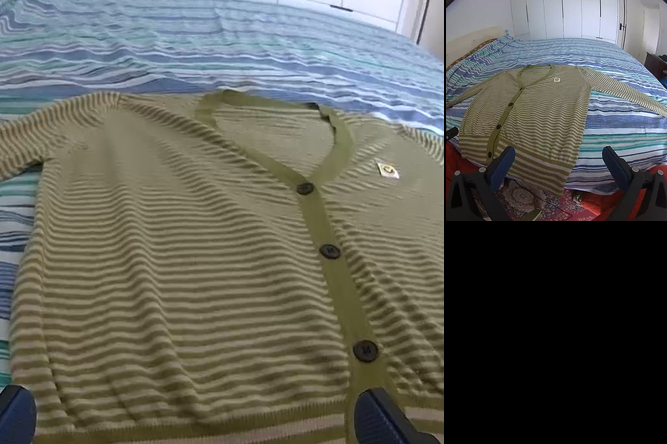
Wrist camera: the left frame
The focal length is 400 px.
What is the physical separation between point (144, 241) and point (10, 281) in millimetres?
92

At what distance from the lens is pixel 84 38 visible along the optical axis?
2.492ft

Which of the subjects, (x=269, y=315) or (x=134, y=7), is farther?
(x=134, y=7)

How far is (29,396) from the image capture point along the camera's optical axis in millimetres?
92

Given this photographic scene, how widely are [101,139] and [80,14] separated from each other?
2.835 ft

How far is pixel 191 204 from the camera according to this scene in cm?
30.6

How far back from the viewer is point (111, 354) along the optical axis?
0.631 feet

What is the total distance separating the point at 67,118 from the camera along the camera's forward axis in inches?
17.40

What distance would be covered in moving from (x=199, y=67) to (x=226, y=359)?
536 mm

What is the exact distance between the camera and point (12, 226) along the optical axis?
0.26m

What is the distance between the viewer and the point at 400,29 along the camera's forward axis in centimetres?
212.1

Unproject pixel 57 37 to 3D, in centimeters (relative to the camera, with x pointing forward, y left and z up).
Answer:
(76.3, 34.8, 41.9)

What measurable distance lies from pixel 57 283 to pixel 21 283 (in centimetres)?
2.4

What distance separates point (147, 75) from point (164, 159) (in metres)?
0.25

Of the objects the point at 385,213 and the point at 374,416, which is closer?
the point at 374,416

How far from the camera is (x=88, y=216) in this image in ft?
0.92

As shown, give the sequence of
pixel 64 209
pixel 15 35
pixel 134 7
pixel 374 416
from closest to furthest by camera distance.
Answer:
pixel 374 416 < pixel 64 209 < pixel 15 35 < pixel 134 7

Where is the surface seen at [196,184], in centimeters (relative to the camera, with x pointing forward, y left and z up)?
(32.9, 2.1, 3.1)

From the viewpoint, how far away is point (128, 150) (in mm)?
379

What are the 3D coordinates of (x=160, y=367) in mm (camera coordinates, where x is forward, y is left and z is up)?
(189, 30, -72)

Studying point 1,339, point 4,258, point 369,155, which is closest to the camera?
point 1,339

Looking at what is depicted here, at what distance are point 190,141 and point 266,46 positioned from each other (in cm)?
51.6

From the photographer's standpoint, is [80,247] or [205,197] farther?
[205,197]
